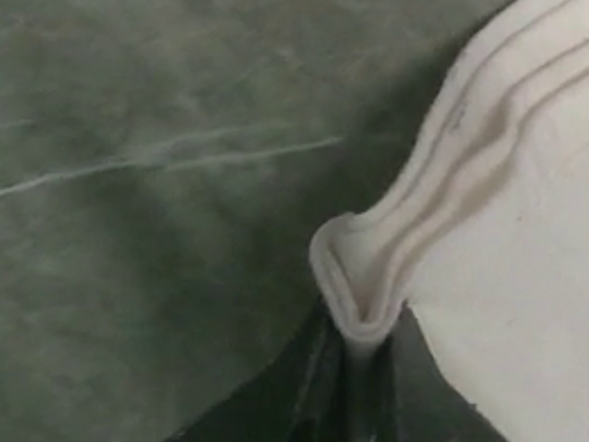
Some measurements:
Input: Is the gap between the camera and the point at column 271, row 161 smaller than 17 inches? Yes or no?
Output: yes
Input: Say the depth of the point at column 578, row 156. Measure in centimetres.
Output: It's roughly 19.9 centimetres from the lens.
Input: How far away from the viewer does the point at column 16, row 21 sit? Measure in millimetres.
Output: Looks like 158 millimetres.
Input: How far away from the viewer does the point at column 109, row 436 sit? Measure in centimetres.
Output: I'd estimate 19.0 centimetres.
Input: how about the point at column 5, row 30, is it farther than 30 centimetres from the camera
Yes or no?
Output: no
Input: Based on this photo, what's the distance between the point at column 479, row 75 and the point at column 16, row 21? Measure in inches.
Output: approx 3.6 inches
